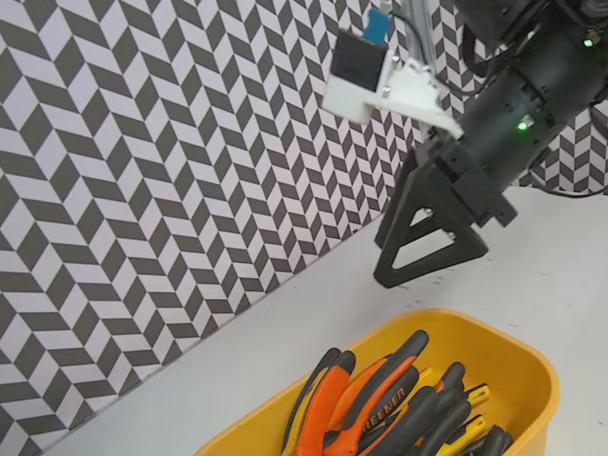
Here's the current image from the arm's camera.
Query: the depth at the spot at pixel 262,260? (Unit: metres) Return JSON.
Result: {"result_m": 0.641}
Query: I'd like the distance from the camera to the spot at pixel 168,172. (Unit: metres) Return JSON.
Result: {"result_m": 0.558}
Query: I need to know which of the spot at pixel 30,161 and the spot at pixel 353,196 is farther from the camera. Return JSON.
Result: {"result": "spot at pixel 353,196"}
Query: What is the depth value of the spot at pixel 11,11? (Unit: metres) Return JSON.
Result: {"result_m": 0.473}
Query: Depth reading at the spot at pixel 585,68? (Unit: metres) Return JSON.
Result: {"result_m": 0.274}
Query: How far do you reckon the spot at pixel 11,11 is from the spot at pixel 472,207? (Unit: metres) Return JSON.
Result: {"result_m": 0.409}
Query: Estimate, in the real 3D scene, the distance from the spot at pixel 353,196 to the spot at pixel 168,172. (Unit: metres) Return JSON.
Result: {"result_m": 0.278}
